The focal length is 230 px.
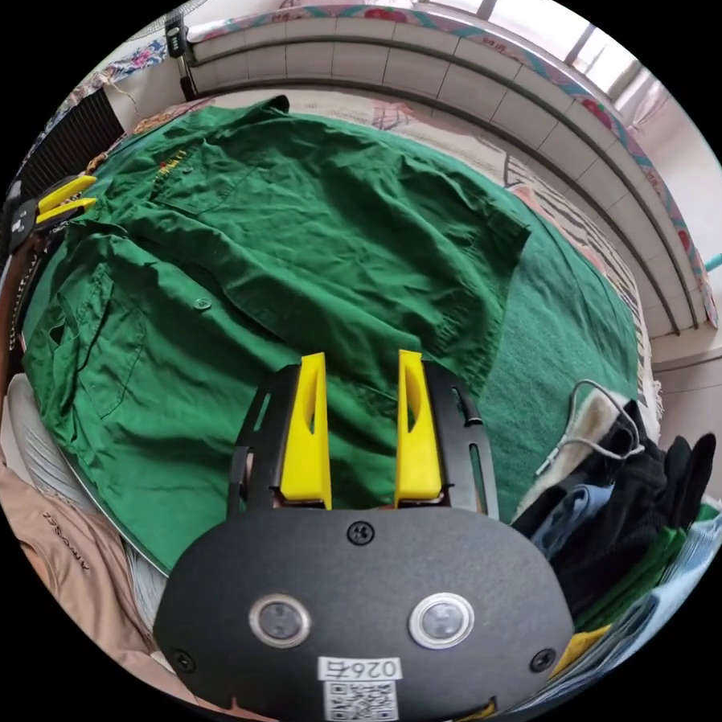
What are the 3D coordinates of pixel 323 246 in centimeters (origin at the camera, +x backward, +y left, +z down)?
(-26.3, 4.8, -14.5)

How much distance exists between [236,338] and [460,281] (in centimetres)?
26.6

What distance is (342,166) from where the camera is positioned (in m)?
0.265

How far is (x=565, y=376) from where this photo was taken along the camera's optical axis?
0.897 feet

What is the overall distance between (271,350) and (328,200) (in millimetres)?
229

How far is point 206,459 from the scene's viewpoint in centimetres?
20.7

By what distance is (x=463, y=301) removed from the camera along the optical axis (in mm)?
245

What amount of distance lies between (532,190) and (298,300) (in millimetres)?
639

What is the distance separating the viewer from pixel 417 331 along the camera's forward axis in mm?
247

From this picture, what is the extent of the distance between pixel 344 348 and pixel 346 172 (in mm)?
265

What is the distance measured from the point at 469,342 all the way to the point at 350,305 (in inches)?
5.59

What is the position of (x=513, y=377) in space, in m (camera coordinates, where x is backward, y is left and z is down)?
(-0.267, -0.209, 0.022)

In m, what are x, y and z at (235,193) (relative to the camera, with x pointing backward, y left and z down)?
(-0.272, 0.202, -0.268)

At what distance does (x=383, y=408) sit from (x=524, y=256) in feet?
1.133

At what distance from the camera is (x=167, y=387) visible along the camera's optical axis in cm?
21.3

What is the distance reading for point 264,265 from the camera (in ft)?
0.826

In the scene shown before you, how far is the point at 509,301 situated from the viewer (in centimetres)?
28.8

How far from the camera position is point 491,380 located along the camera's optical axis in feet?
0.864
